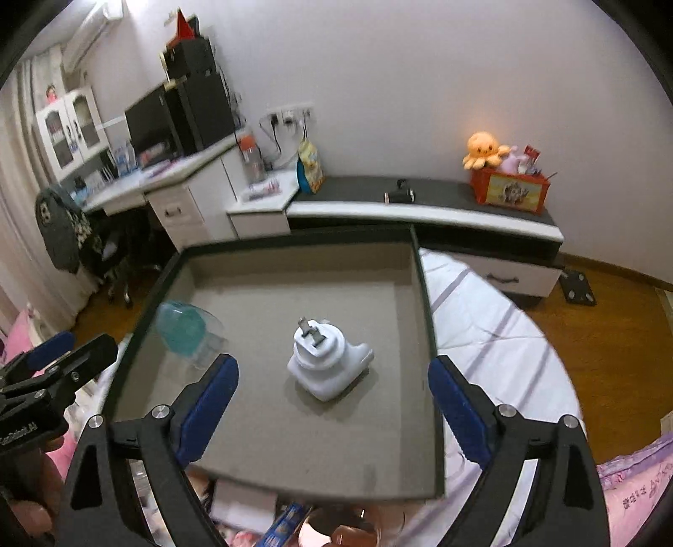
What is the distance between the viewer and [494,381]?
0.591ft

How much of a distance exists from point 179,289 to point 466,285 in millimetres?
337

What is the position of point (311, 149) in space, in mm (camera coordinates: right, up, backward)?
(-94, 646, -1076)

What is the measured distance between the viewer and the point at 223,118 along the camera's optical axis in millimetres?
972

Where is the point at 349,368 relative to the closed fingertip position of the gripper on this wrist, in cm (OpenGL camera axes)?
(1.2, -2.3, -5.9)

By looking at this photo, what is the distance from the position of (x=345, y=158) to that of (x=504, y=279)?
3.013 feet

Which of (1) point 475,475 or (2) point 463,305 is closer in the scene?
(1) point 475,475

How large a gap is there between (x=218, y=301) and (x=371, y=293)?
18.1 cm

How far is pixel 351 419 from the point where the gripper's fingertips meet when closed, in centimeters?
8.6

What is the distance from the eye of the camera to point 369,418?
18.3cm

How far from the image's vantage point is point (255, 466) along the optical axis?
0.537 feet

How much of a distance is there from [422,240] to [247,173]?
0.90 metres

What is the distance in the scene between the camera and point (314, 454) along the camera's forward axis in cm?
16.8

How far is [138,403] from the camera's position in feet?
0.64

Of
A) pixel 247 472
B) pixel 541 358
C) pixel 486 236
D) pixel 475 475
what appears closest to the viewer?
pixel 475 475

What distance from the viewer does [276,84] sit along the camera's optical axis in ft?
3.02

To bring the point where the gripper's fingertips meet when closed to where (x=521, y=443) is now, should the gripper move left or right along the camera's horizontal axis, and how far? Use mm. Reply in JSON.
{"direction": "right", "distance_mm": 53}

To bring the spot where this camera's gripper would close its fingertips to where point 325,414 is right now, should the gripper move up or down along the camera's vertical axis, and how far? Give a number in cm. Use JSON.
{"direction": "down", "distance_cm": 6.3}

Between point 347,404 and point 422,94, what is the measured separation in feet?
3.82

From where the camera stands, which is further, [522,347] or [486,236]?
[486,236]

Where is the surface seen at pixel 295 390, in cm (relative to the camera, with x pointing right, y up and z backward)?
(-3.1, -8.6, -20.8)

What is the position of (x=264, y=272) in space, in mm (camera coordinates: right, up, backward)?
(-80, 20, -302)

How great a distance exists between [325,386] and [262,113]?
1.33 meters

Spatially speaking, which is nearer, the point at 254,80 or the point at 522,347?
the point at 522,347

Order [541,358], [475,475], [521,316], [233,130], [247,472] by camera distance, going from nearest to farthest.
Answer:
[475,475]
[247,472]
[541,358]
[521,316]
[233,130]

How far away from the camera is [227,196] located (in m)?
1.09

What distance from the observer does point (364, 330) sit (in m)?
0.24
